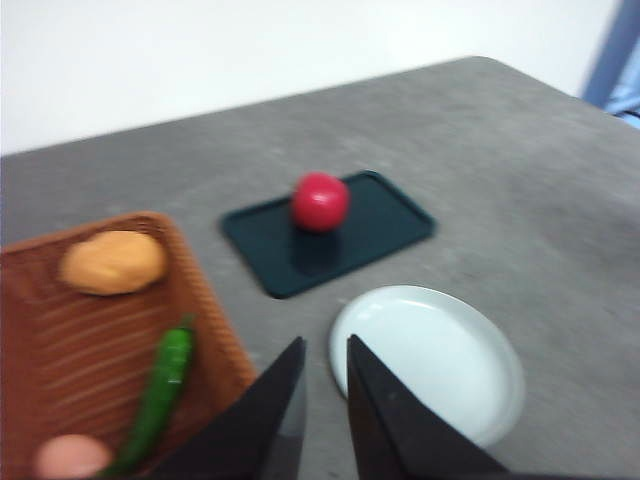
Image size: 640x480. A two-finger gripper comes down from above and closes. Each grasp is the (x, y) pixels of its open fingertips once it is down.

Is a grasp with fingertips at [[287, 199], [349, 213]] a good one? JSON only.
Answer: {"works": true}

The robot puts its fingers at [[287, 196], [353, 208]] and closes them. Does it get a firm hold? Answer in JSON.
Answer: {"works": true}

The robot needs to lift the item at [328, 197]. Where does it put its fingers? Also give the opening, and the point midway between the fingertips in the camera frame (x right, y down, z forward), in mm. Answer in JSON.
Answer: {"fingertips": [[285, 201], [353, 207]], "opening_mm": 90, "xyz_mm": [-11, -48, 600]}

